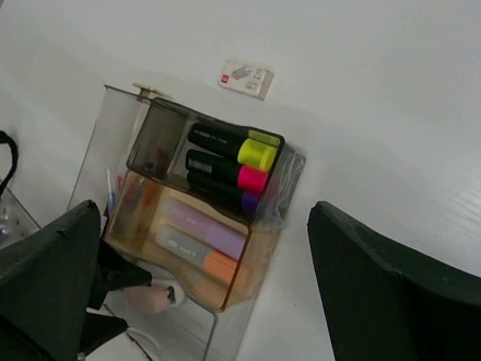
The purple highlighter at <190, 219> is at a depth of 45.2 cm.
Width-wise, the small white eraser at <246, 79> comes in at 3.2 cm.
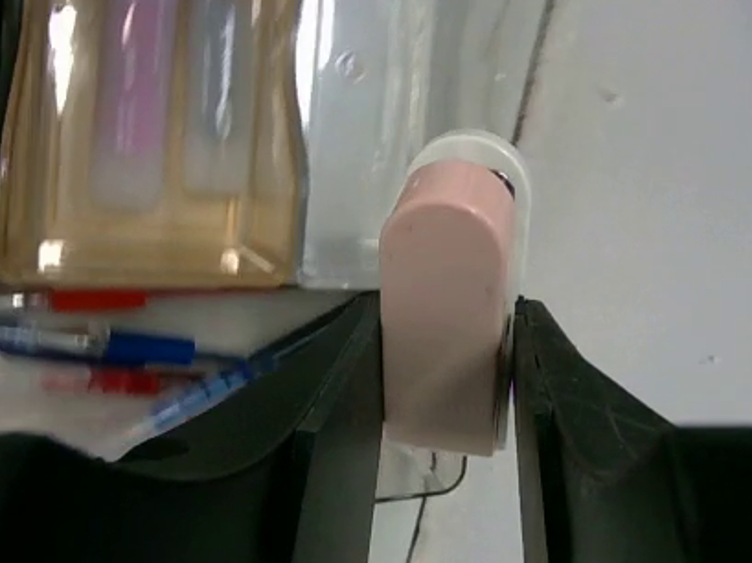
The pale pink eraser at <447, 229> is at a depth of 11.8 cm.
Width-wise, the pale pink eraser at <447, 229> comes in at 2.3 cm.
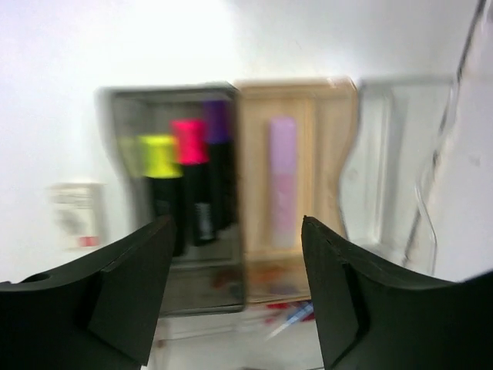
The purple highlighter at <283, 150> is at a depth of 25.2 cm.
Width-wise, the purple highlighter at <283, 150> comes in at 2.2 cm.
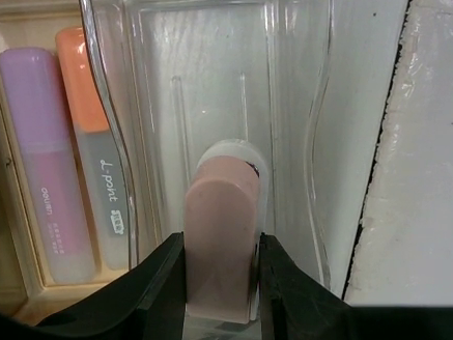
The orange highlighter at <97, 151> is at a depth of 19.1 cm.
